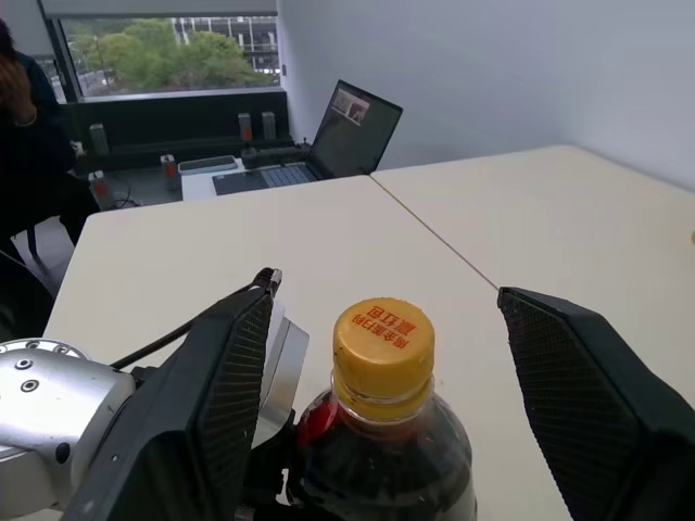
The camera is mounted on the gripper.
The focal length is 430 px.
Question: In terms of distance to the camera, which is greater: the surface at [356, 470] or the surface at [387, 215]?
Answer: the surface at [387, 215]

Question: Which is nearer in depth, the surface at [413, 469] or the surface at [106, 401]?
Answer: the surface at [413, 469]

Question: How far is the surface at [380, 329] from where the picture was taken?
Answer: approximately 0.112 meters

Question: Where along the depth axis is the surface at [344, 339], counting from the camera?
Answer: approximately 0.109 meters

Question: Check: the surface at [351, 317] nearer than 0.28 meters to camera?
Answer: yes

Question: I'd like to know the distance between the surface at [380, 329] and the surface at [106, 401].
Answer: approximately 0.118 meters

